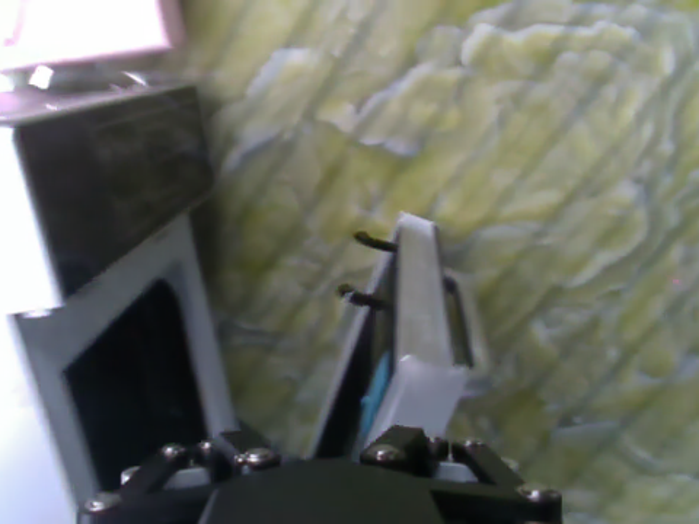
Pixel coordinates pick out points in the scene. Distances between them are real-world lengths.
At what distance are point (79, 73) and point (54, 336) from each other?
0.241 m

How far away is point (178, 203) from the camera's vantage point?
0.414 metres

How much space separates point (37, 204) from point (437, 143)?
315 mm

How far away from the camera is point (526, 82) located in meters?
0.482

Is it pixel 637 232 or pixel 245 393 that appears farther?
pixel 245 393

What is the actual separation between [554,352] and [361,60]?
0.281 meters

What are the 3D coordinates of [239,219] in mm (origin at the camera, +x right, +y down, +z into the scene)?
(-90, -35, 534)

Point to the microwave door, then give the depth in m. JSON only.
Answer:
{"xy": [414, 313], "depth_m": 0.314}

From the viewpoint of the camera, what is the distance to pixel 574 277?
1.724 ft

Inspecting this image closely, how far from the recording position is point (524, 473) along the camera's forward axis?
0.586 m

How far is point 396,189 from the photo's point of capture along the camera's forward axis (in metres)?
0.515

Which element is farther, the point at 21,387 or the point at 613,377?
the point at 613,377

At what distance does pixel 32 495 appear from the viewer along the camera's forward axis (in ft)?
1.004

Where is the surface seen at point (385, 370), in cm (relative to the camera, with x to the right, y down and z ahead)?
(1.6, 4.9, 29.6)

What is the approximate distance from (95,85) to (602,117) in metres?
0.374

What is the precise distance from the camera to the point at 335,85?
493 mm

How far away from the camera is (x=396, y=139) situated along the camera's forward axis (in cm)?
50.3

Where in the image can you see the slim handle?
[463,313]

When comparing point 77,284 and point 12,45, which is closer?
point 77,284
